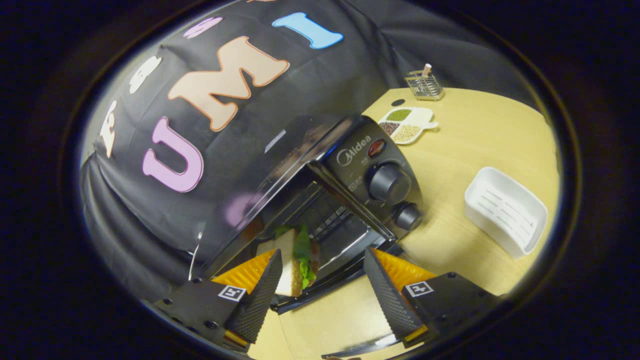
How far back from the lens is the surface at (387, 132)? -> It's about 38.4 cm away.
depth of the surface at (375, 90) -> About 56.1 cm.
What is the depth value of the surface at (457, 163)? -> Roughly 21.8 cm.
distance camera the surface at (411, 174) -> Looks like 14.4 cm.
how about the surface at (357, 202), is it farther than 7 cm from the camera
Answer yes or no. -> Yes.
